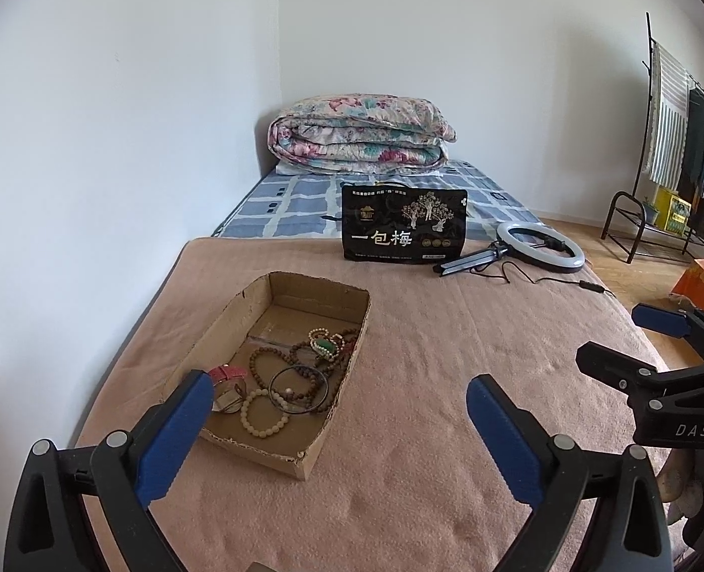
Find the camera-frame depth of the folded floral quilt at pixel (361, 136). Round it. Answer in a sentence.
I'd say 111 cm.

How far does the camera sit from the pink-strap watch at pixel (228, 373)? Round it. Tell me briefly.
Estimated at 30 cm.

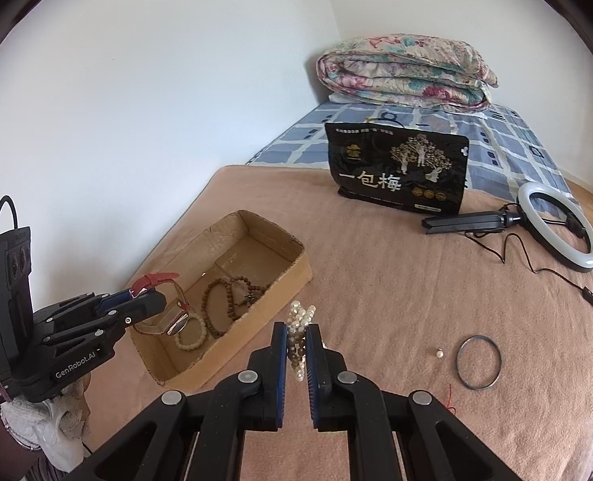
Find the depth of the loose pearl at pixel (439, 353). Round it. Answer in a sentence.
I'd say 23 cm.

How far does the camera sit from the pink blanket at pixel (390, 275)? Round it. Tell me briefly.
Estimated at 33 cm.

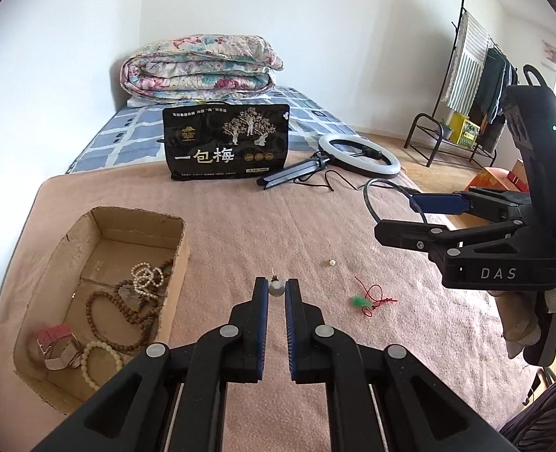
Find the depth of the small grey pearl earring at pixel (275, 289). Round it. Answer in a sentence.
I'd say 12 cm.

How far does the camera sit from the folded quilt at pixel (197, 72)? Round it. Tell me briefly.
Estimated at 83 cm.

